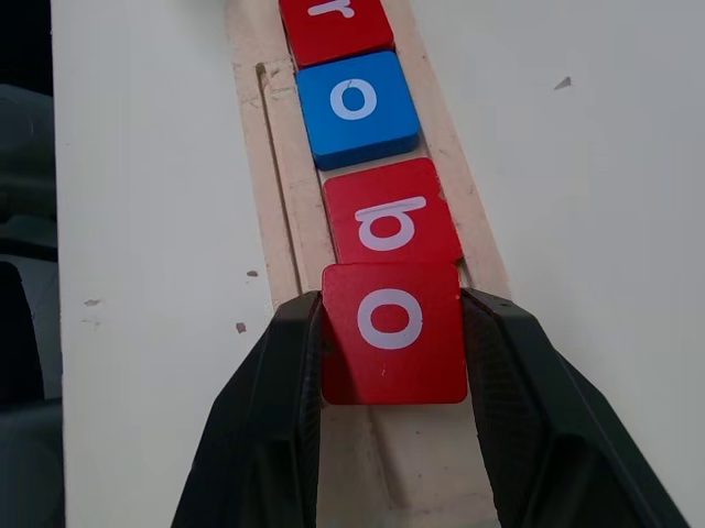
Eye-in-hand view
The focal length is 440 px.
### closest to cam between point column 571, row 473 and point column 584, row 90?
[a] point column 571, row 473 [b] point column 584, row 90
a

### How far off is point column 349, row 84 from whoever took this picture?
[a] 8.3 cm [b] 5.3 cm [c] 12.8 cm [d] 19.9 cm
c

### Determine whether point column 575, row 256 or point column 256, row 359 is closer to the camera.
[a] point column 575, row 256 [b] point column 256, row 359
b

### Give me the depth of point column 209, row 446.
[a] 8.9 cm [b] 6.0 cm [c] 2.8 cm [d] 4.1 cm
b

